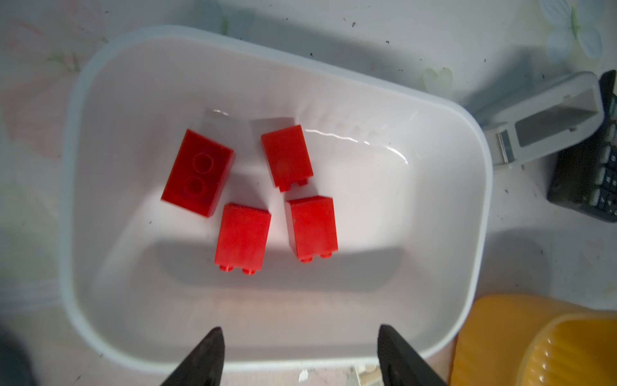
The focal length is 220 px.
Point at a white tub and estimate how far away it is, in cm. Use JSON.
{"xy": [397, 145], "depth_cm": 19.1}
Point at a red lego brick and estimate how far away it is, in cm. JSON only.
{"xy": [204, 160], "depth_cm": 14.6}
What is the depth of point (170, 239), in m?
0.166
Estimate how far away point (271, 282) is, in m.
0.185
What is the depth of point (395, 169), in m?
0.200
